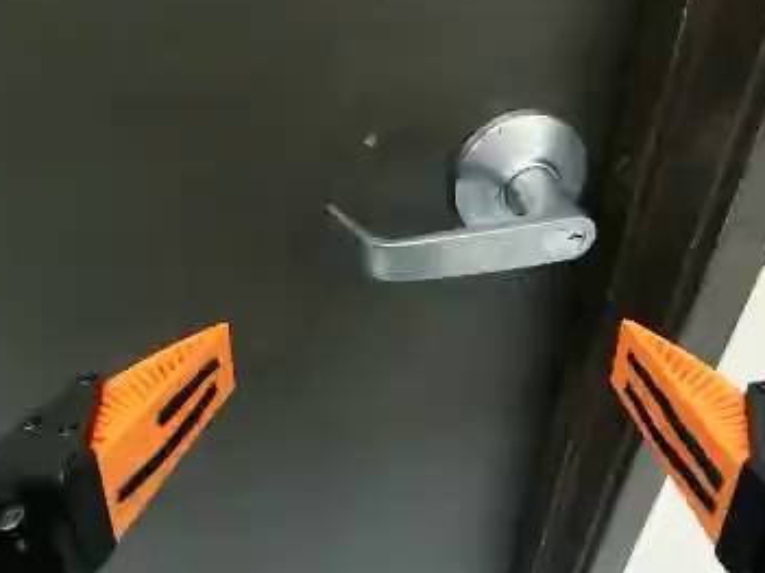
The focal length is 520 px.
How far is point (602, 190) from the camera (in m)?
0.337
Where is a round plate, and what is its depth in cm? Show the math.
Location: (524, 140)
Opposite edges: (456, 180), (582, 146)
Apparent size = sqrt((582 - 456)^2 + (180 - 146)^2) = 131 px
True size ≈ 7.9 cm
Distance from the camera = focal length * true size / apparent size = 520 * 7.9 / 131 = 31.4 cm
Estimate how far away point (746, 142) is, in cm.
24.5
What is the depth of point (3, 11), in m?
0.220
